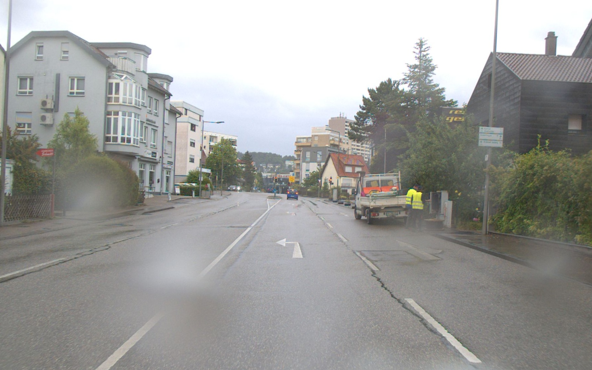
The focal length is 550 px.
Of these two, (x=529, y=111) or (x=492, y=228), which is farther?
(x=529, y=111)

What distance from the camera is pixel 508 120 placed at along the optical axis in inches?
1156

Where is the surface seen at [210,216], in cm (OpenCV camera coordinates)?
(-456, 160, 2977)

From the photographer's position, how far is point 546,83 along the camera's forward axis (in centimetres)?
2795

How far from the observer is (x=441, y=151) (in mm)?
24924

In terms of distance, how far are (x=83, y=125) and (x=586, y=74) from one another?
31659 millimetres

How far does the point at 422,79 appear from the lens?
44817mm

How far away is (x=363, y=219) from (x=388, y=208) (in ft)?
11.9

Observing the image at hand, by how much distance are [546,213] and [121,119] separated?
36.6m

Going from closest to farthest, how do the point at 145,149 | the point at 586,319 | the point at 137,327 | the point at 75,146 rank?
1. the point at 137,327
2. the point at 586,319
3. the point at 75,146
4. the point at 145,149

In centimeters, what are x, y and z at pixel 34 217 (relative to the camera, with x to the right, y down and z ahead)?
(-1026, 120, 2193)

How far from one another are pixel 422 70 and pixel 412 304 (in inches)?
1562

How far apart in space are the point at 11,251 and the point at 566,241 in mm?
13487

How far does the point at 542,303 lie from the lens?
25.2 feet

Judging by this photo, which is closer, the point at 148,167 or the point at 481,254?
the point at 481,254

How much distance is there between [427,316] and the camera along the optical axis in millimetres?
6934

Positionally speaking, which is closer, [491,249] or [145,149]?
[491,249]

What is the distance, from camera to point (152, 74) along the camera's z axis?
58.2 m

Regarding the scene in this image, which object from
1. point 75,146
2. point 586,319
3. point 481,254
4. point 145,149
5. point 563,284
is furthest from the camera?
point 145,149

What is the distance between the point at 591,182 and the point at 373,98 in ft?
161

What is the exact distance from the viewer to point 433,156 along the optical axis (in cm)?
2474

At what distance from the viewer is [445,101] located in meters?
41.6

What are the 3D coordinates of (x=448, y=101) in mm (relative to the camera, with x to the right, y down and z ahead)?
(11831, -6180, 42642)
